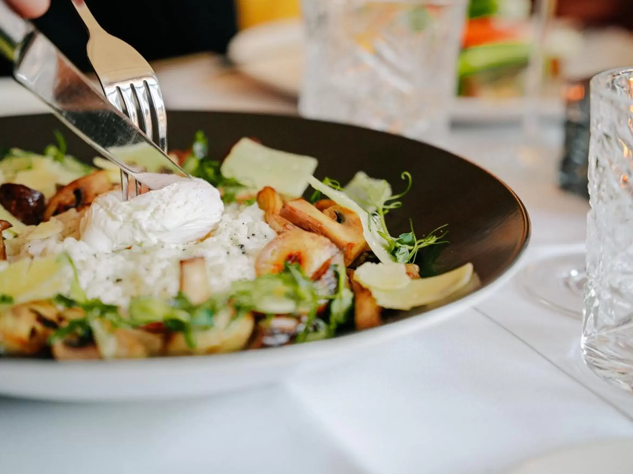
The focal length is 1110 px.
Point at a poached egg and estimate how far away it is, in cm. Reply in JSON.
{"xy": [153, 216], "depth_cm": 40.0}
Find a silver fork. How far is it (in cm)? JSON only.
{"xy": [126, 85], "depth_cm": 43.4}
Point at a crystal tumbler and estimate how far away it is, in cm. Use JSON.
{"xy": [382, 50], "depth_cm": 65.9}
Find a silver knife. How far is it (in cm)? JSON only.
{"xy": [46, 70], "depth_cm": 39.2}
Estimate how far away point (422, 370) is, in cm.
38.9
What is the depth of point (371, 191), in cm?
46.4
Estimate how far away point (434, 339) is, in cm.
40.8
